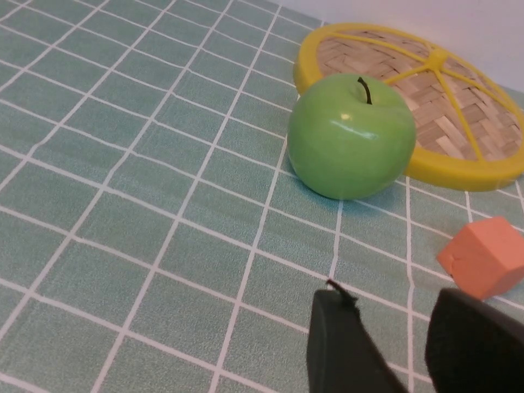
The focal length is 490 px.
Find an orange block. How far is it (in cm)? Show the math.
Location: (488, 257)
Edge pixels: (460, 230), (513, 285)
Span in pixels = √((513 − 460)² + (285 − 230)²) = 76 px
True span ≈ 4.5 cm
Depth = focal length × true span ÷ span in pixels = 490 × 4.5 ÷ 76 = 29.0 cm
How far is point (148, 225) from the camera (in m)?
0.275
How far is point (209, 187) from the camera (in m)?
0.310
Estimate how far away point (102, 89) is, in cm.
35.1
